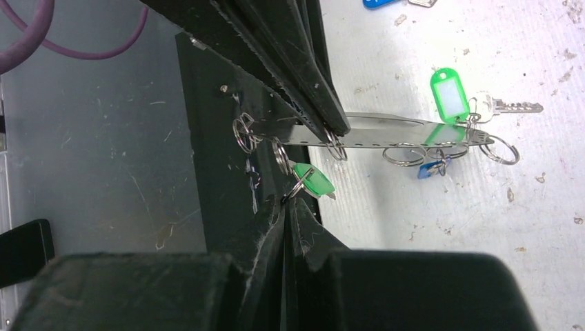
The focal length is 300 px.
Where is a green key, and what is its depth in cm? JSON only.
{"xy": [450, 96], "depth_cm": 25.1}
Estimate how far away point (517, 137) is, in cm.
23.3
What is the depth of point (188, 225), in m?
0.34
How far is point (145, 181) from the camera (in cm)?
37.2
